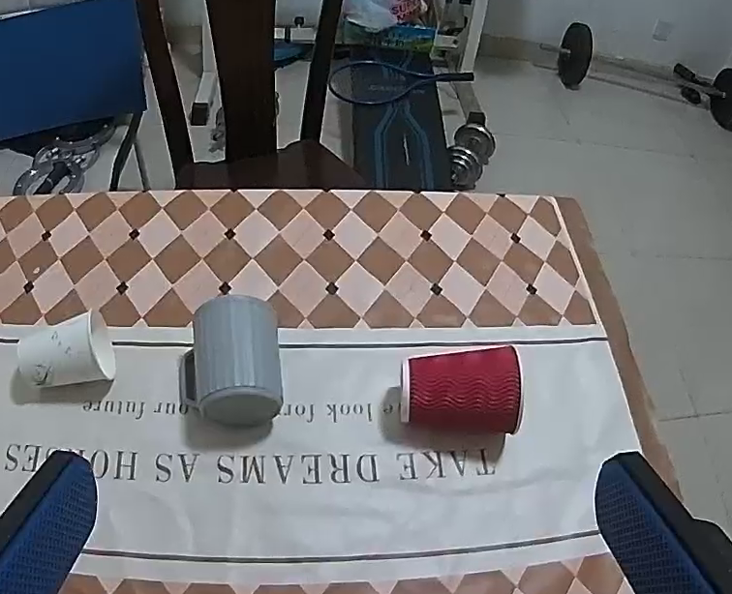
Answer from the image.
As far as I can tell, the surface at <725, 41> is 8.0 ft from the camera.
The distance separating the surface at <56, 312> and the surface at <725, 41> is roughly 10.3 ft.
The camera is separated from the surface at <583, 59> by 7.6 ft.
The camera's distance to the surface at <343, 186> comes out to 4.2 ft.
